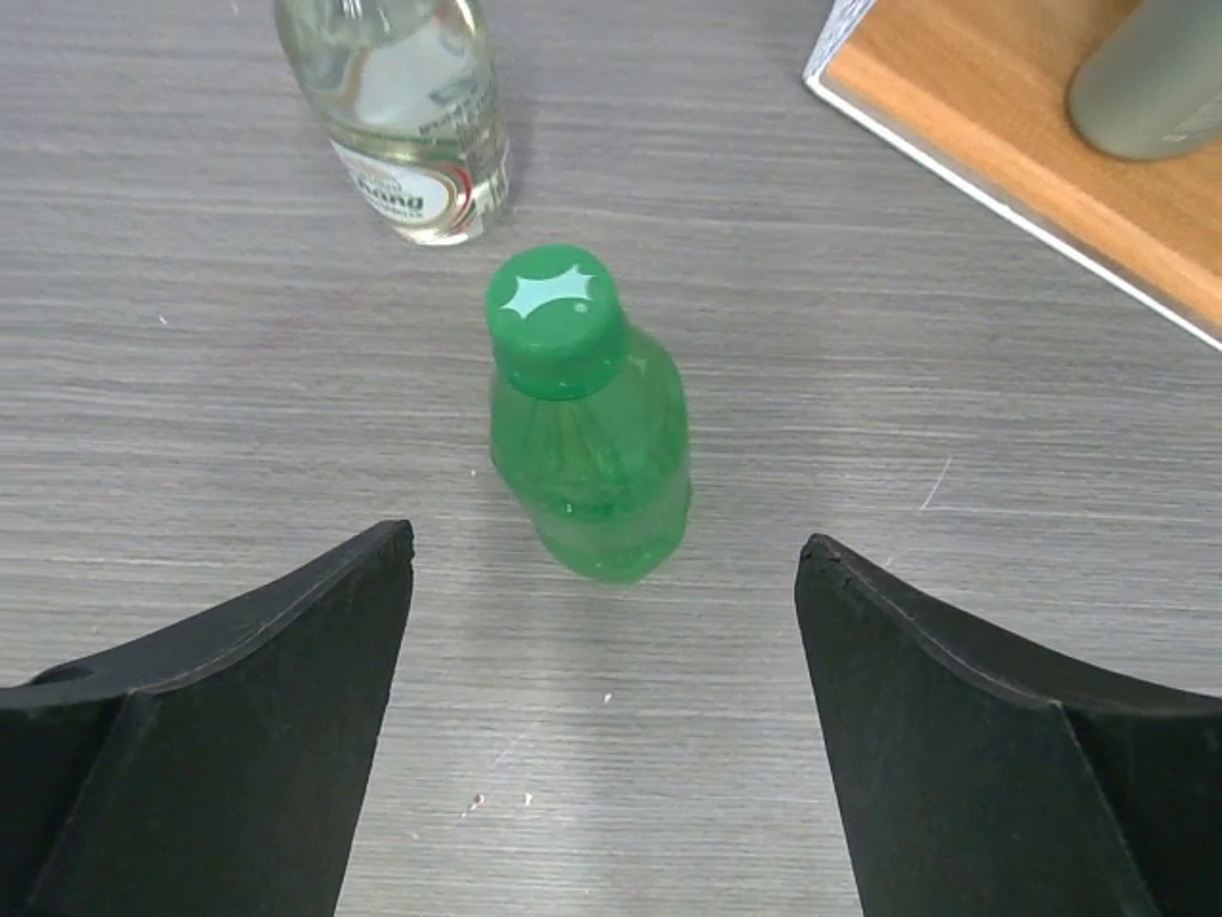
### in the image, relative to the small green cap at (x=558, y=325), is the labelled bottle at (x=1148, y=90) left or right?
Right

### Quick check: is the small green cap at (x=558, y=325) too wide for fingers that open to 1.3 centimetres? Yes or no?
Yes

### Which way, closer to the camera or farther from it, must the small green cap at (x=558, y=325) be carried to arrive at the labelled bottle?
Farther

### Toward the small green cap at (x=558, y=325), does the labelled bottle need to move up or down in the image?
Down

